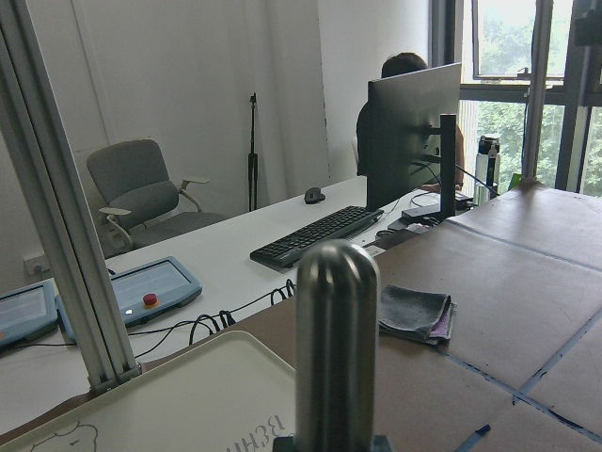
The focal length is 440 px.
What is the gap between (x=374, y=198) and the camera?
3.613 feet

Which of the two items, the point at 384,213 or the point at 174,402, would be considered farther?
the point at 384,213

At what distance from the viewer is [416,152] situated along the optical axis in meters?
1.21

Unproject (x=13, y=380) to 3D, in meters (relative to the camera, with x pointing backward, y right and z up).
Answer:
(-0.823, -0.545, -0.288)

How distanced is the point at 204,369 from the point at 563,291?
0.63 metres

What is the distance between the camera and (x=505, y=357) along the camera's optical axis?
63.0 cm

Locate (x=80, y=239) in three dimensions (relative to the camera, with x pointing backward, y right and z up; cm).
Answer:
(-55.0, -27.8, -1.4)

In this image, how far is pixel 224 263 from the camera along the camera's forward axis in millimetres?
1203

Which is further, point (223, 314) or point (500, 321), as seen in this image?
point (223, 314)

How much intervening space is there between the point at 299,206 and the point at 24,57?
3.787ft

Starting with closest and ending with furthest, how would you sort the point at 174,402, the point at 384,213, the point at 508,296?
1. the point at 174,402
2. the point at 508,296
3. the point at 384,213

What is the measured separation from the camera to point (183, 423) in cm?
56.3

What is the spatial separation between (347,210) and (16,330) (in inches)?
37.45

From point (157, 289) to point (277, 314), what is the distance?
0.41 meters

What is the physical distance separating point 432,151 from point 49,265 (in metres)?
1.05

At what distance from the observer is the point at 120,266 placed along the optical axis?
1226 millimetres

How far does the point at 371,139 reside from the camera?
103.4cm

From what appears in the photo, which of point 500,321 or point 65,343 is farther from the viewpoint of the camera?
point 65,343

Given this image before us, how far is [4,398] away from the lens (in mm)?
778

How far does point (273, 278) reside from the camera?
110.3 cm

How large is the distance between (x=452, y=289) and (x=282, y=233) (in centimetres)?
65.9

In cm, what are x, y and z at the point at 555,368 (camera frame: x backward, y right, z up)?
(-60.0, 35.0, -19.3)

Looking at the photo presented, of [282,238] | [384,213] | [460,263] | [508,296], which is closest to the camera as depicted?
[508,296]
